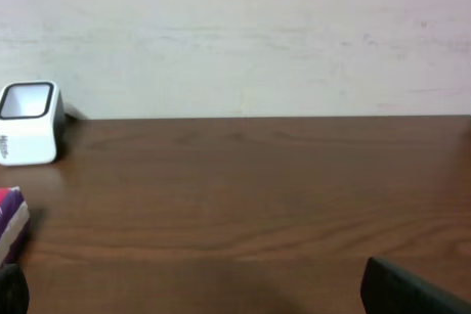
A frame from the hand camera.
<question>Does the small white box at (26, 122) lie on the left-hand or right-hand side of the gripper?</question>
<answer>Confirmed: left.</answer>
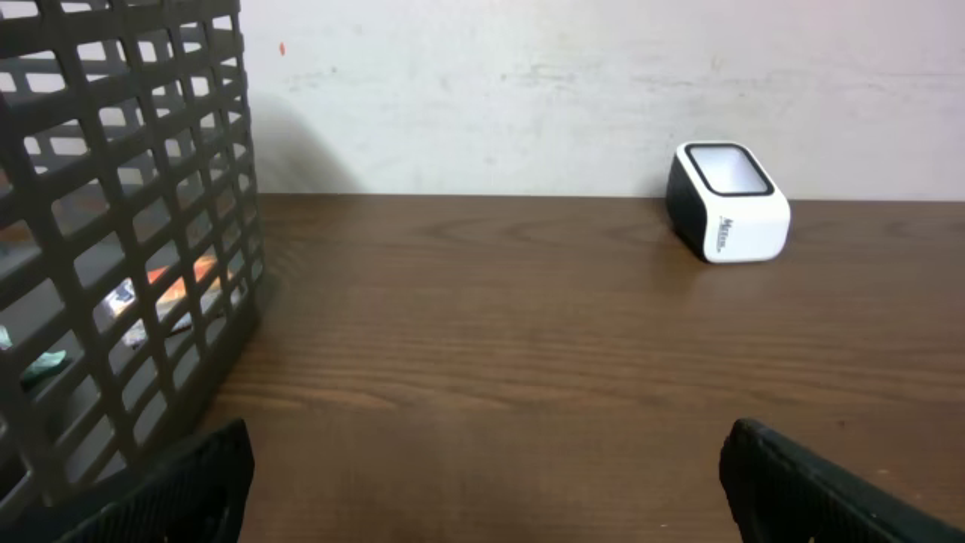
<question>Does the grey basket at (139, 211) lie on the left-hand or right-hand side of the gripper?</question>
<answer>Confirmed: left.</answer>
